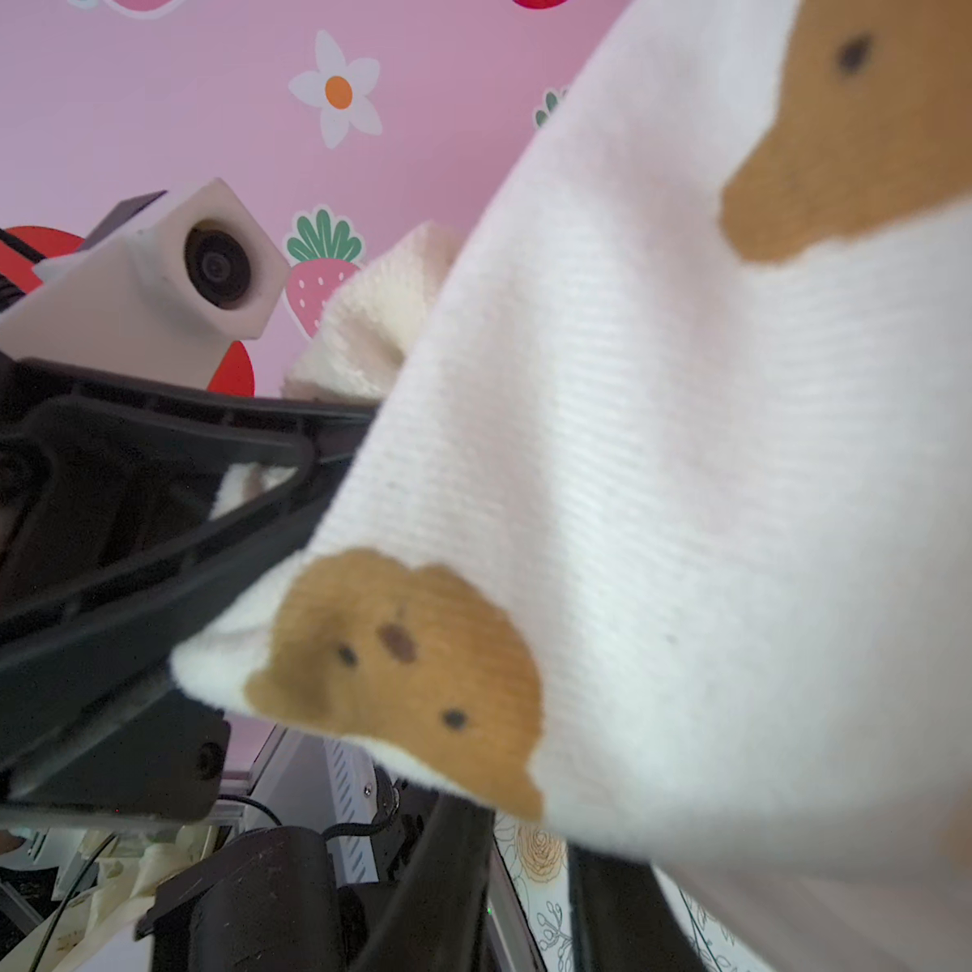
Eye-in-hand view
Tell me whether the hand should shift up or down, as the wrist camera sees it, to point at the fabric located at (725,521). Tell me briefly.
Up, in the image.

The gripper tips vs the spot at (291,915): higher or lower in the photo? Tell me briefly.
In the photo, the gripper tips appear higher than the spot at (291,915).

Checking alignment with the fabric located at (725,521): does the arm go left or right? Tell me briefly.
Right for the fabric located at (725,521).

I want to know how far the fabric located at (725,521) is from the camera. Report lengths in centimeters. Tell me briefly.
5.4 cm, roughly.

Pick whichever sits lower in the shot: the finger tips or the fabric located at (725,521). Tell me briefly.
The finger tips are lower in the shot.

